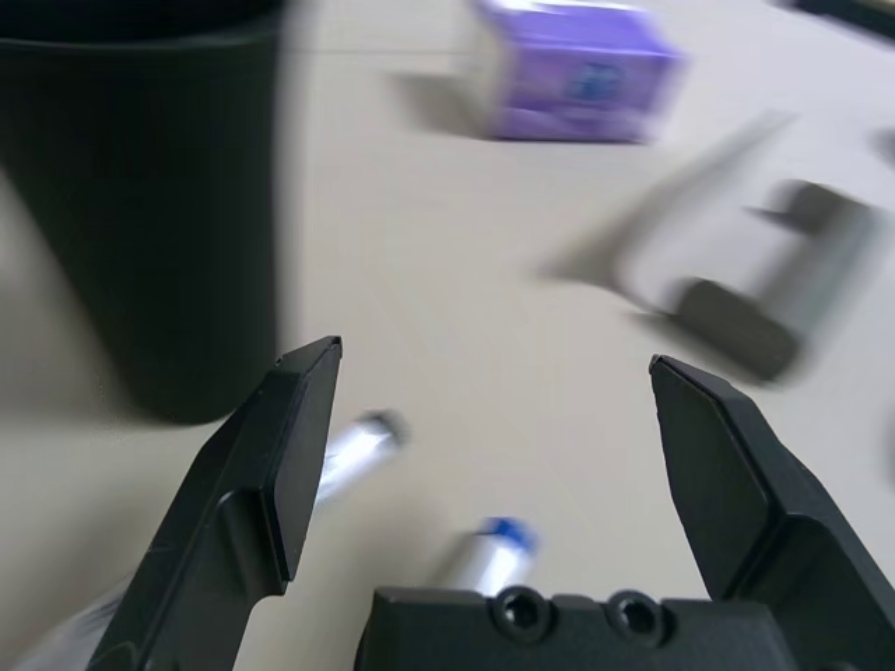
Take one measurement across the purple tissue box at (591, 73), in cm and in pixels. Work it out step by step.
True span ≈ 13.6 cm
Opposite edges: (466, 67), (673, 77)
Span in pixels = sqrt((673 - 466)^2 + (77 - 67)^2) = 207 px
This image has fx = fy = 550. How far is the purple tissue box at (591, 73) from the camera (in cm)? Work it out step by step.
Distance from the camera = focal length * true span / span in pixels = 550 * 13.6 / 207 = 36.1 cm
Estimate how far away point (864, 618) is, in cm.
6.7
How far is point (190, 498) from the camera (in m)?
0.077
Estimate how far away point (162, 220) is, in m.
0.124
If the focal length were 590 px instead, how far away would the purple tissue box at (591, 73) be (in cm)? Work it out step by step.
Distance from the camera = focal length * true span / span in pixels = 590 * 13.6 / 207 = 38.8 cm
